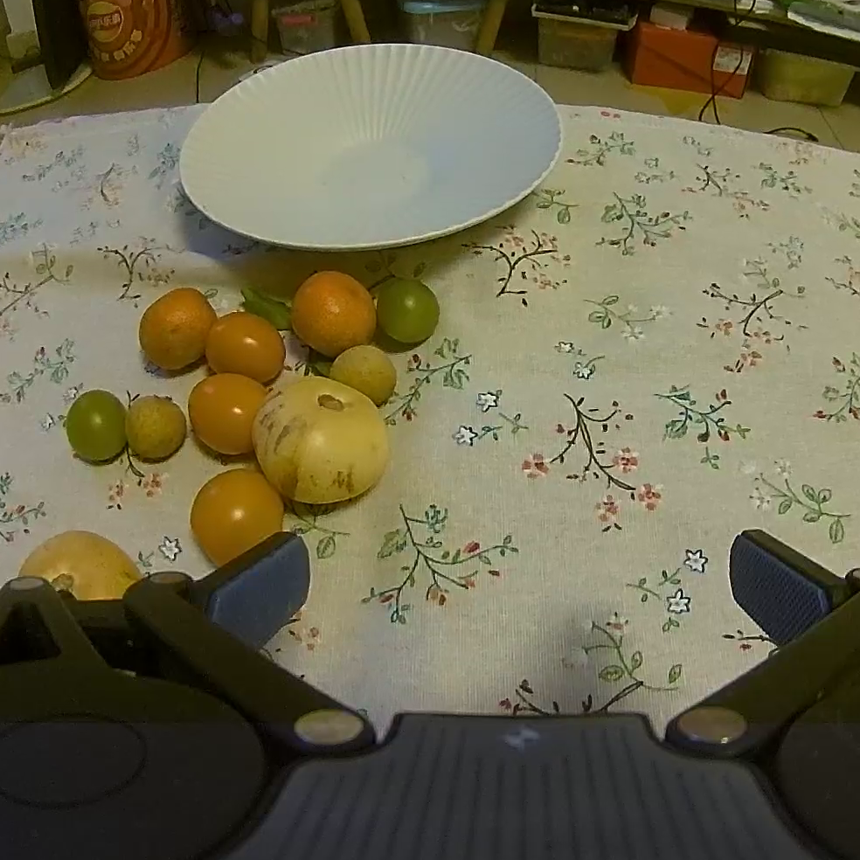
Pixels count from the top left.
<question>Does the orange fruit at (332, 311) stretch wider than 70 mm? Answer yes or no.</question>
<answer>No</answer>
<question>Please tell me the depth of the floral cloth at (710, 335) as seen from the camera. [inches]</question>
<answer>Depth: 11.6 in.</answer>
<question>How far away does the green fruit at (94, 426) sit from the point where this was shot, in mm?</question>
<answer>225 mm.</answer>
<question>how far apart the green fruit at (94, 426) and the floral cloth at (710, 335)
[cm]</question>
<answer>27.5 cm</answer>
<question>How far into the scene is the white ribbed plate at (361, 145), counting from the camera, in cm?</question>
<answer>The depth is 37.0 cm.</answer>
